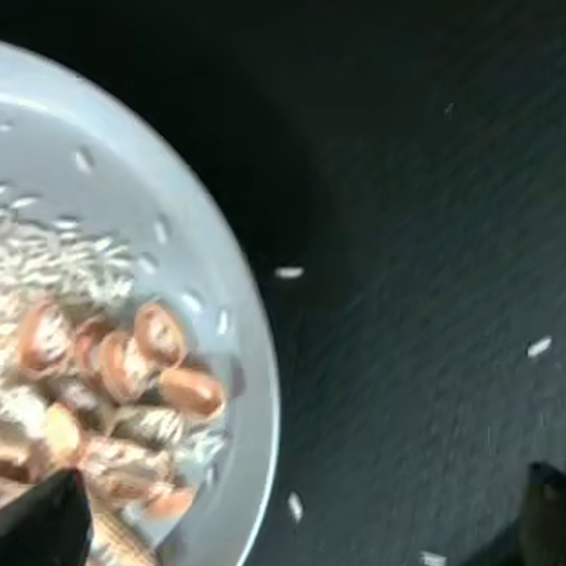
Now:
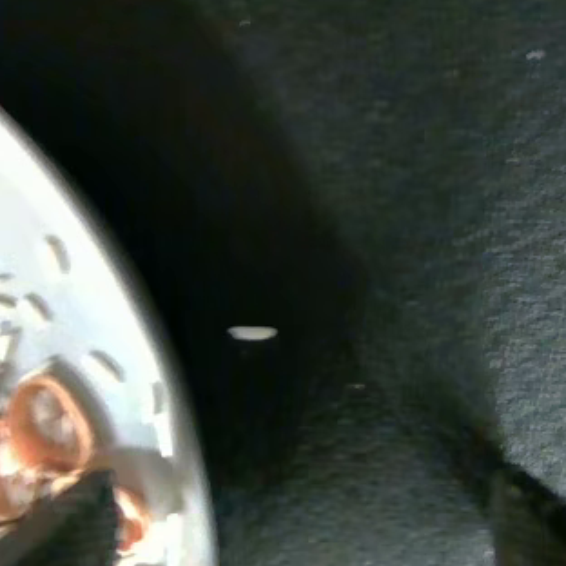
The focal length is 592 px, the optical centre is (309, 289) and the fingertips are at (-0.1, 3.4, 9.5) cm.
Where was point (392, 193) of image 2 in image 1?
[369, 184]
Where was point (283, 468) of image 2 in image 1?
[307, 361]
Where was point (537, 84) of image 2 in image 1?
[453, 124]
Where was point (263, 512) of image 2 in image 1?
[295, 390]
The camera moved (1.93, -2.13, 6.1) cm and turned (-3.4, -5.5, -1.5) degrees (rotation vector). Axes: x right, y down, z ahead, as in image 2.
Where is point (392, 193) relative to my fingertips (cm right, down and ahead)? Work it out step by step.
Same point in image 1: (369, 184)
Lens distortion: small
Corrected for the turn = (369, 184) rotated by (3.4, 5.5, 1.5) degrees = (432, 148)
Shift in y = 148 - 193 = -45 px
Pixels from centre = 148 - 289 = -141 px
Depth = (focal length * move down - pixels from centre * move ahead) / shift = (592 * (-2.13) - (-141) * 6.1) / (-45) = (-1260.96 - (-860.1)) / (-45) = -400.86 / (-45) = 8.9 cm
Right of the camera = (x - centre x) * depth / focal length = (392 - 309) * 8.9 / 592 = 1.2 cm
Down from the camera = (y - centre y) * depth / focal length = (193 - 289) * 8.9 / 592 = -1.4 cm
Offset = (right, down, depth) - fingertips = (1.2, -1.4, 8.9) - (-0.1, 3.4, 9.5) = (1.3, -4.8, -0.6) cm
Would closing now pinch that exact spot? no
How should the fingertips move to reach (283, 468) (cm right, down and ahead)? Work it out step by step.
Same point in image 1: (307, 361)
Lens distortion: small
Corrected for the turn = (307, 361) rotated by (3.4, 5.5, 1.5) degrees = (362, 326)
Shift in y = 326 - 468 = -142 px
Pixels from centre = 326 - 289 = 37 px
Depth = (focal length * move down - pixels from centre * move ahead) / shift = (592 * (-2.13) - 37 * 6.1) / (-142) = (-1260.96 - 225.7) / (-142) = -1486.66 / (-142) = 10.5 cm
Right of the camera = (x - centre x) * depth / focal length = (283 - 309) * 10.5 / 592 = -0.5 cm
Down from the camera = (y - centre y) * depth / focal length = (468 - 289) * 10.5 / 592 = 3.2 cm
Offset = (right, down, depth) - fingertips = (-0.5, 3.2, 10.5) - (-0.1, 3.4, 9.5) = (-0.4, -0.2, 1.0) cm
Would closing now pinch that exact spot? maybe
